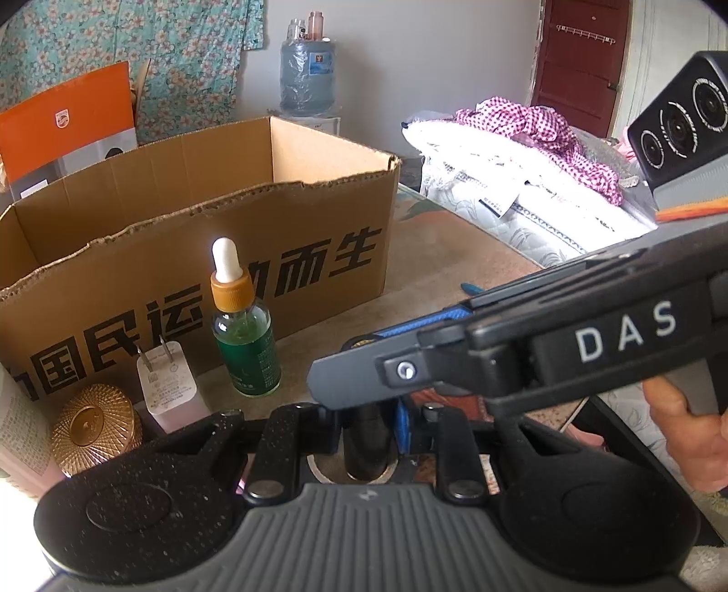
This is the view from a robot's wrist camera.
- Camera distance of pixel x=152, y=449?
- 3 inches.
- Tell me how far into the scene pixel x=342, y=109 sits, measured from the camera.
- 65 inches.
- distance pixel x=513, y=90 and pixel x=271, y=390
- 116 inches.
- Compute the depth difference, pixel x=513, y=90 minus pixel x=283, y=111.
- 28 inches.
